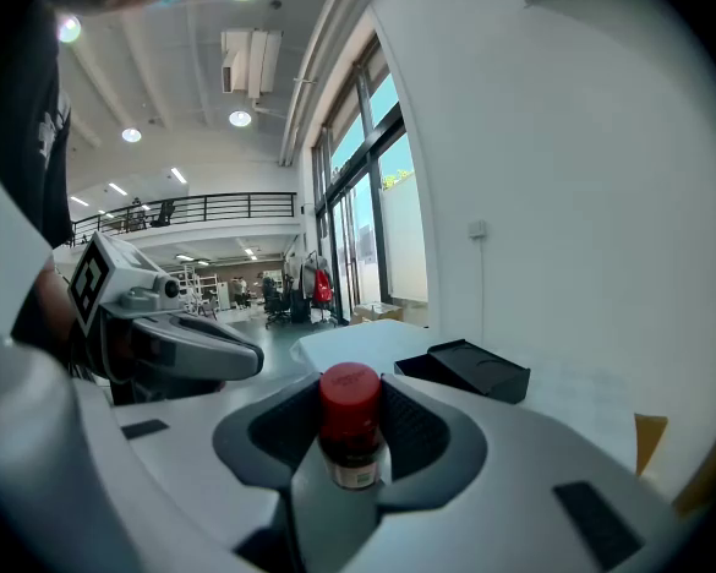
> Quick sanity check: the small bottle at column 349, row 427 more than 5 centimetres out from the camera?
Yes
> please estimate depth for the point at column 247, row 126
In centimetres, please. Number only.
385.0
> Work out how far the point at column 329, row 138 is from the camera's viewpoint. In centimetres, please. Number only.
352.6
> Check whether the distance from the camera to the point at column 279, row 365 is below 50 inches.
No
